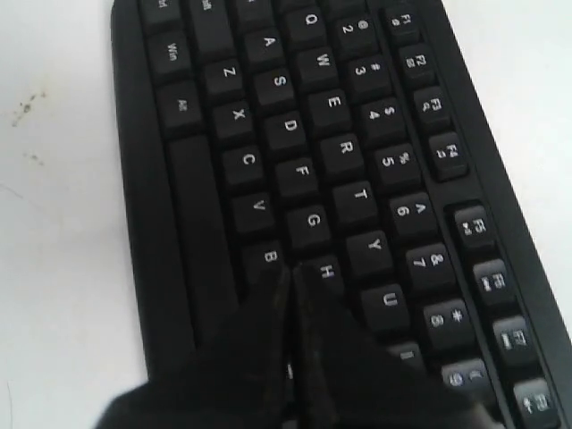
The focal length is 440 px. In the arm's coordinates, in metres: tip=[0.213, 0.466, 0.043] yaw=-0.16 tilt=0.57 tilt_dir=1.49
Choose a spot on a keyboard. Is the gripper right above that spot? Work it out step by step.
Keyboard: at (295, 134)
Spot straight below the gripper: (292, 313)
Error right in the picture ≈ 0.000 m
Error up in the picture ≈ 0.067 m
Picture right, in the arm's axes = (cos(yaw), sin(yaw)) = (cos(-0.16), sin(-0.16)) = (0.987, -0.159)
Picture up, in the arm's axes = (-sin(yaw), cos(yaw)) = (0.159, 0.987)
Move = error right × picture right + error up × picture up = 0.000 × (0.987, -0.159) + 0.067 × (0.159, 0.987) = (0.011, 0.066) m
Goal = tip + move = (0.213, 0.466) + (0.011, 0.066) = (0.224, 0.532) m
Distance to move = √(0.011² + 0.066²) = 0.067 m
Lined up (within 0.02 m)? 0.067 ≥ 0.02, so no
